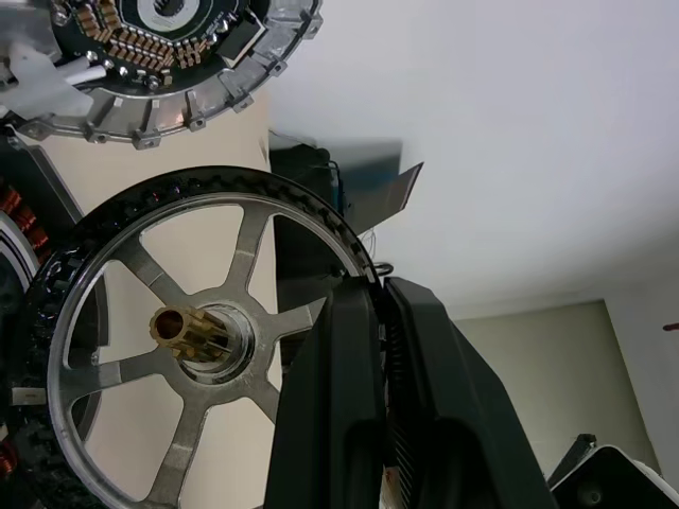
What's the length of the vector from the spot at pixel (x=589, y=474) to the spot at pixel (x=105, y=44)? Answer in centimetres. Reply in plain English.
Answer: Measured point to point, the spot at pixel (x=589, y=474) and the spot at pixel (x=105, y=44) are 22.3 cm apart.
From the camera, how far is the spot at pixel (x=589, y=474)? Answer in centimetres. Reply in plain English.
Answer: The spot at pixel (x=589, y=474) has a depth from the camera of 17.0 cm.
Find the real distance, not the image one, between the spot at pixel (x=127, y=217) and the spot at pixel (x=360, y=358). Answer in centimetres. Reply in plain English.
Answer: Taking depth into account, the spot at pixel (x=127, y=217) and the spot at pixel (x=360, y=358) are 7.7 cm apart.
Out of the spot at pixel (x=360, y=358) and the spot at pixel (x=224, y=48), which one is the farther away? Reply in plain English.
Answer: Looking at the spot at pixel (x=360, y=358) and the spot at pixel (x=224, y=48), the one further back is the spot at pixel (x=224, y=48).
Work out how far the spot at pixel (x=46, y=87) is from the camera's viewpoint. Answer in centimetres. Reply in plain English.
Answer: The spot at pixel (x=46, y=87) appears at a camera distance of 9.3 cm.
